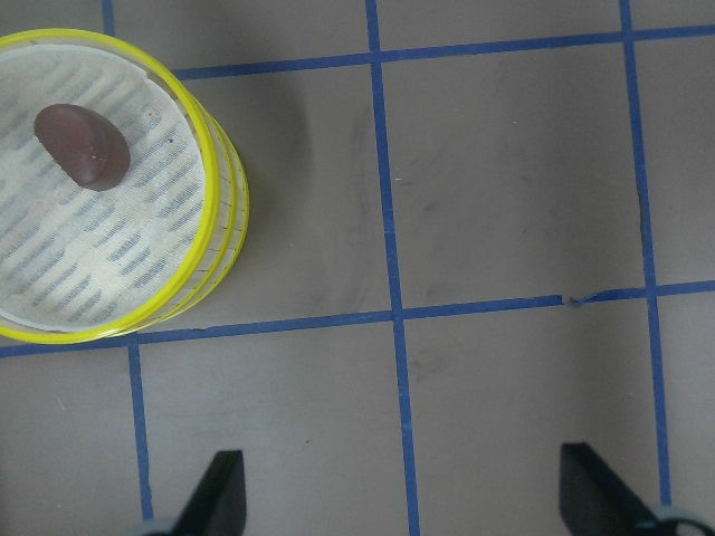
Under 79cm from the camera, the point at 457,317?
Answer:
yes
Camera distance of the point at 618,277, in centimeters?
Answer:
The camera is 47.8cm from the point at 618,277.
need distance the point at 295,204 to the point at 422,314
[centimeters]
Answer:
About 15.5cm, straight-line.
